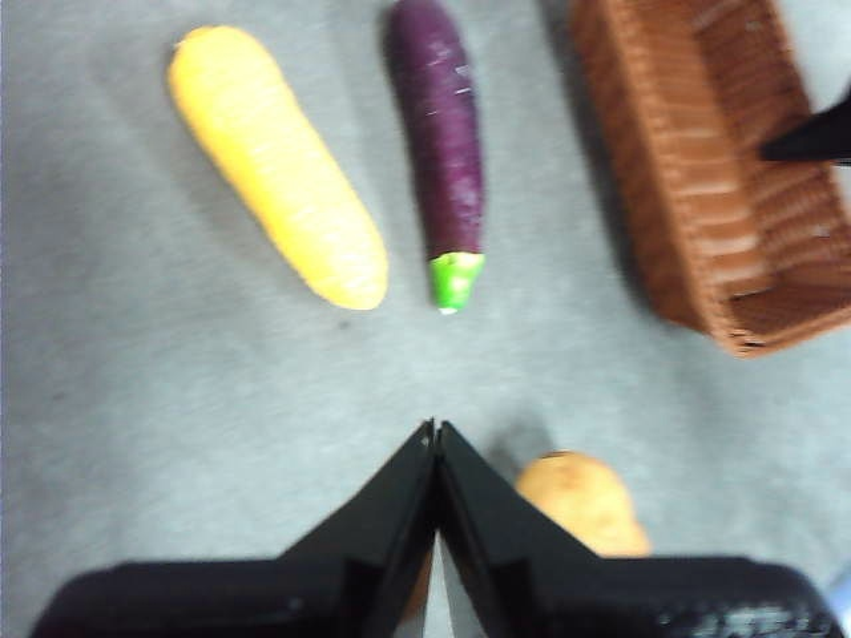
The yellow corn chunk @ <237, 105> less wide than 57 mm? Format: JSON
=> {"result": true}
Figure out whether the yellow corn chunk @ <237, 105> or the eggplant @ <430, 67> is nearer the camera. Format: JSON
=> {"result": "yellow corn chunk"}
Roughly how long would you say the yellow corn chunk @ <237, 105> is, in millimetres? Format: JSON
=> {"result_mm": 136}
For the log: distance between the yellow corn chunk @ <237, 105> and the eggplant @ <430, 67>, in millimetres? Format: JSON
=> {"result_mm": 106}
